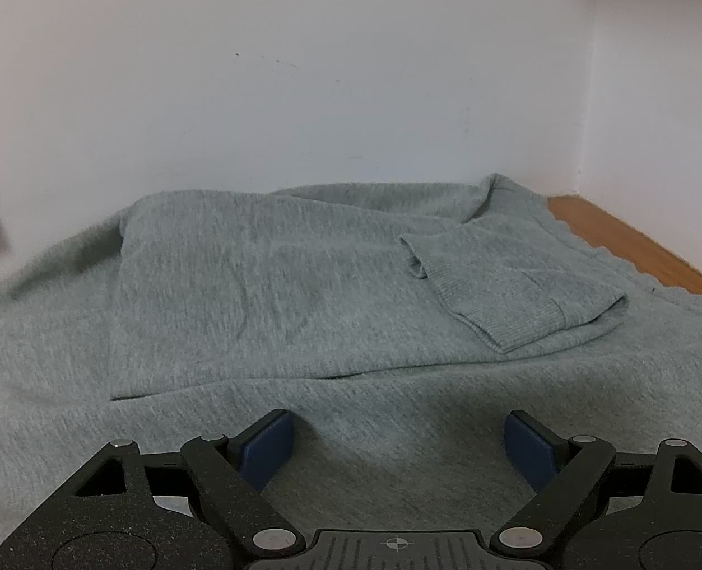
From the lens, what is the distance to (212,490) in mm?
67

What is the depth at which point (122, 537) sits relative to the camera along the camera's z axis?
1.92 inches

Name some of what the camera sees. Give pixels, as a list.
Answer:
- wooden worktop (642, 257)

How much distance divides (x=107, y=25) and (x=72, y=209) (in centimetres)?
13.7

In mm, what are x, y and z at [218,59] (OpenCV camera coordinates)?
(-93, -154, 245)

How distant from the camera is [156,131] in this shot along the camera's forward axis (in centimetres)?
25.8

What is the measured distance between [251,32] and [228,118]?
6.3 centimetres

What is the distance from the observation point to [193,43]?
9.21 inches

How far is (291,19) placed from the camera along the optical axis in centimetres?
24.2

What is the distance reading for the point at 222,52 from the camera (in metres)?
0.243

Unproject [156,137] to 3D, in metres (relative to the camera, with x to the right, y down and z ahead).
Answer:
(-0.139, -0.106, 0.260)

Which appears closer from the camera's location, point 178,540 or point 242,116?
point 178,540

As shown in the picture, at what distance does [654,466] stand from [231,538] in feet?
0.268

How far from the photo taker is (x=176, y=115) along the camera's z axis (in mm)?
257

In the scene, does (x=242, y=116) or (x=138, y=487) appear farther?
(x=242, y=116)

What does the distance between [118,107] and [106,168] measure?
4.5 cm

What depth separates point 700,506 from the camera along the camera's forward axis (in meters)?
0.044

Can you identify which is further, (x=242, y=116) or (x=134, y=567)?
(x=242, y=116)
